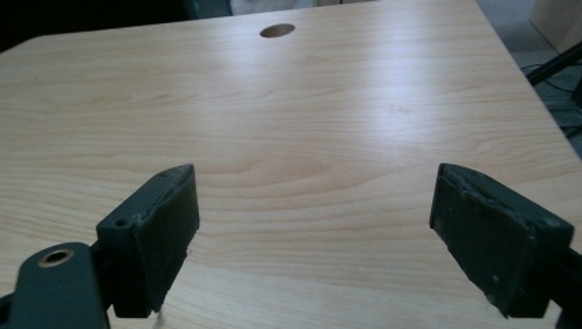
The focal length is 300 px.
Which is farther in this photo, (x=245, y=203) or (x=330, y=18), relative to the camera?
(x=330, y=18)

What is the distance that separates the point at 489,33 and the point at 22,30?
55.75 inches

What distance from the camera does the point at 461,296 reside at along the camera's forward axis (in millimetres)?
132

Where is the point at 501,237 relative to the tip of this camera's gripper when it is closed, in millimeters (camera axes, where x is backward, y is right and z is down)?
(46, 39, 10)

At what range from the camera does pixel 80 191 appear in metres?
0.230

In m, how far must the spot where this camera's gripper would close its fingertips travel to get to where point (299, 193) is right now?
0.080

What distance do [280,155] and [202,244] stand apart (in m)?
0.084

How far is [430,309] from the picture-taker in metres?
0.131

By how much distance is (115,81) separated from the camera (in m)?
0.375

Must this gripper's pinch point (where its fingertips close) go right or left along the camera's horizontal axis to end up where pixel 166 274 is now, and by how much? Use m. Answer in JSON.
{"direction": "left", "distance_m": 0.040}

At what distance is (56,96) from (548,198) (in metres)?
0.494

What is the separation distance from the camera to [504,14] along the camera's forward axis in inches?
67.50

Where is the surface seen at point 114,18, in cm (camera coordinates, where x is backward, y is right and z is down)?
(-124.1, -73.7, -61.2)

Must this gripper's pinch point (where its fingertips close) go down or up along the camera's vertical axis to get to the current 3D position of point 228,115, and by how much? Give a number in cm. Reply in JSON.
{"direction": "up", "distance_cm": 5.1}

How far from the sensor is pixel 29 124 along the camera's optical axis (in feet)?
1.078

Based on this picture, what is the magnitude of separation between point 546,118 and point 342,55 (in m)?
0.191

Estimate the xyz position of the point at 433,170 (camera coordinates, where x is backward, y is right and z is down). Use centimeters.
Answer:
(-18.7, 9.0, 0.4)

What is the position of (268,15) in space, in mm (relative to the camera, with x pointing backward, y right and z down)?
(-464, -34, -232)

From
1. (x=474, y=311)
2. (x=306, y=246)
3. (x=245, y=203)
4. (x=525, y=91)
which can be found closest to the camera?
(x=474, y=311)

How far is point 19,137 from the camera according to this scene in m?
0.309

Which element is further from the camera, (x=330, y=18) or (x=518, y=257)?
(x=330, y=18)

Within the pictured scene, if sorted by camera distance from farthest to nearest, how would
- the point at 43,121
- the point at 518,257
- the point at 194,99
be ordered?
the point at 43,121 → the point at 194,99 → the point at 518,257

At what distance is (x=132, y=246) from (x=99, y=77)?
0.420 m

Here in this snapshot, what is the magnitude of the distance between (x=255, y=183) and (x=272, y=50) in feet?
0.726

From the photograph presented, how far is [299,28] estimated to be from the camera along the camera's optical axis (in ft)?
1.321

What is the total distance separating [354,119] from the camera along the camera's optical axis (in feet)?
0.780

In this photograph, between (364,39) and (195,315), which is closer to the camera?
(195,315)
